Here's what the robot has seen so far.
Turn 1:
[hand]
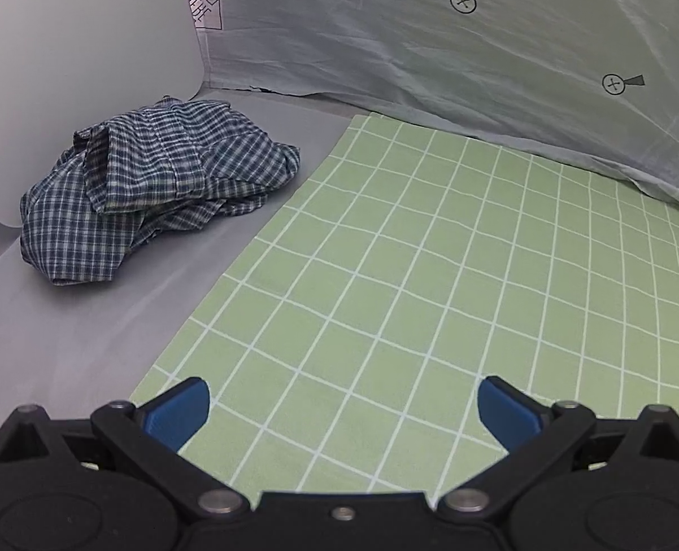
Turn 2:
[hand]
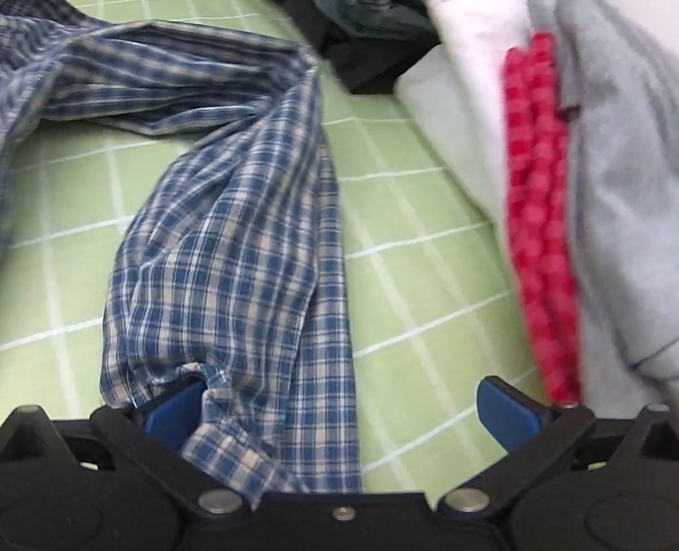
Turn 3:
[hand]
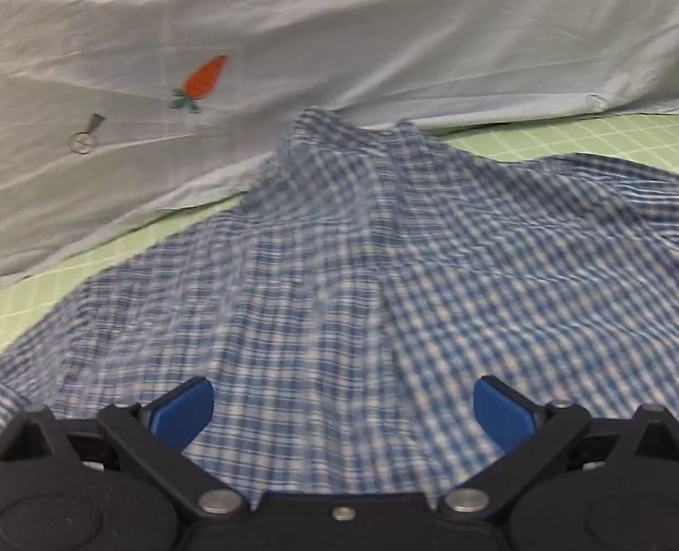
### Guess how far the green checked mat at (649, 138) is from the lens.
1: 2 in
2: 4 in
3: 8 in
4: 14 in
4

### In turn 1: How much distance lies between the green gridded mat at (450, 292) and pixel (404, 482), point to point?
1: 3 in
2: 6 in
2

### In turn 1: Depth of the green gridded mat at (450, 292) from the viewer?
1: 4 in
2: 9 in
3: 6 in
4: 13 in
4

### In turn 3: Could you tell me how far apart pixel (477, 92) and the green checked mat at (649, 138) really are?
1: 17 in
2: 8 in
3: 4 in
2

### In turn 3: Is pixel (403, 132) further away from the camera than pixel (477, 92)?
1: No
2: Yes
1

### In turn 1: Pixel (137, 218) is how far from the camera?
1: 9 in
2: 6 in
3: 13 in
3

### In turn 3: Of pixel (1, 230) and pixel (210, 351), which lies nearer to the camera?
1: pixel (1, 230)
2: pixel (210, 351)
2

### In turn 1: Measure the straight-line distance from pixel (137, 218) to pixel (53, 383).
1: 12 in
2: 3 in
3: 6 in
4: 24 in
3

